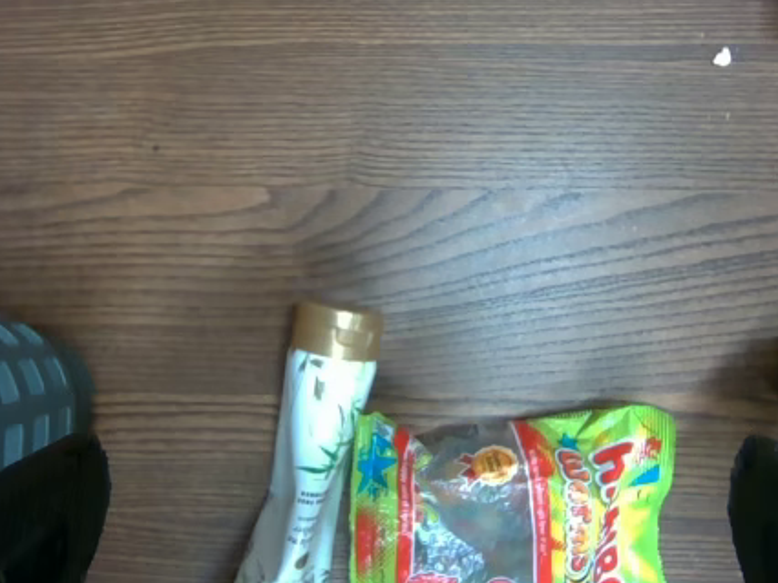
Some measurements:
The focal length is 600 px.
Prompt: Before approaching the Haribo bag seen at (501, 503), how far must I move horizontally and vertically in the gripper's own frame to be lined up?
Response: right 5 cm; down 18 cm

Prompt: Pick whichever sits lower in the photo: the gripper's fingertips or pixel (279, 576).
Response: pixel (279, 576)

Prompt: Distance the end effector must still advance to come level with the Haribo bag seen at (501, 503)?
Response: 15 cm

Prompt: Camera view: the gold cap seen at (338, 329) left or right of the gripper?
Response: left

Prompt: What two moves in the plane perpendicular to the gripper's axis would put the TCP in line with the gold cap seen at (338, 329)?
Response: left 4 cm; down 9 cm

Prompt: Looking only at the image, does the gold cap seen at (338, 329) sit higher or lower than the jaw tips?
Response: higher

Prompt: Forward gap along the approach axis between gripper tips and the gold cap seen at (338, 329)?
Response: 18 cm

